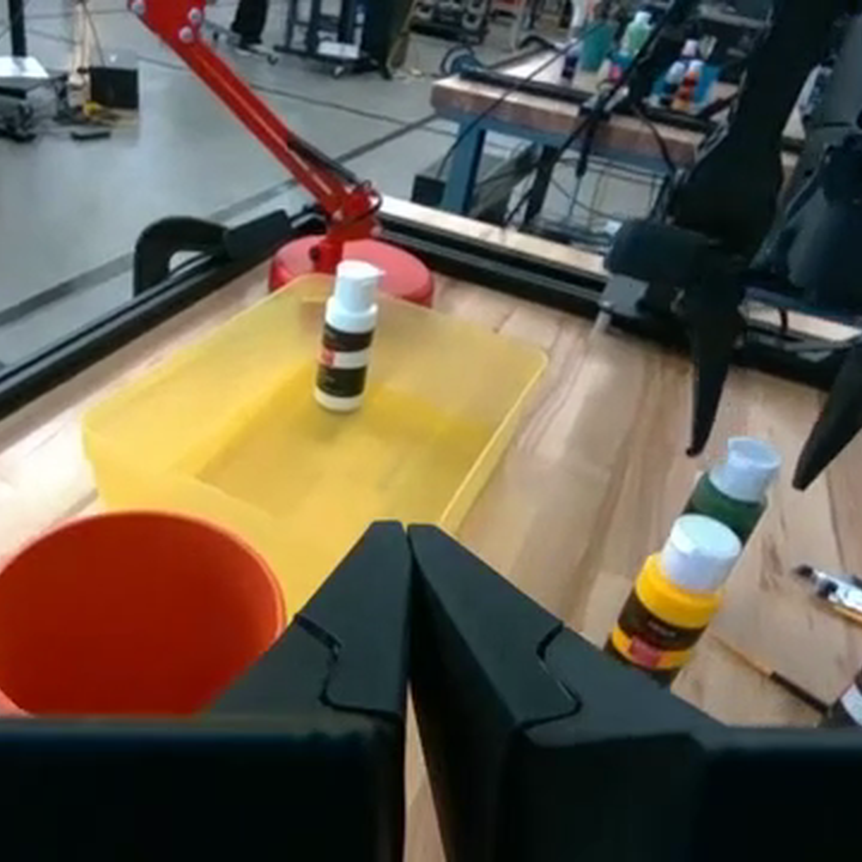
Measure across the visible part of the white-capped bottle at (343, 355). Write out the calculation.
Actual span ~ 10.2 cm
Endpoints: (334, 411), (360, 262)
Apparent span = sqrt((360 - 334)**2 + (411 - 262)**2) = 151 px
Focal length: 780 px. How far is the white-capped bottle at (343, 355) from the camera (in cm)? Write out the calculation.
Depth = focal length * actual span / apparent span = 780 * 10.2 / 151 = 52.7 cm
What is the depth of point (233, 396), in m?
0.518
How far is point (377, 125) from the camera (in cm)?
440.7
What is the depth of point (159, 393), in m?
0.441
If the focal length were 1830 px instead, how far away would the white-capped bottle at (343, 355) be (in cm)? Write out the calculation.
Depth = focal length * actual span / apparent span = 1830 * 10.2 / 151 = 123.6 cm
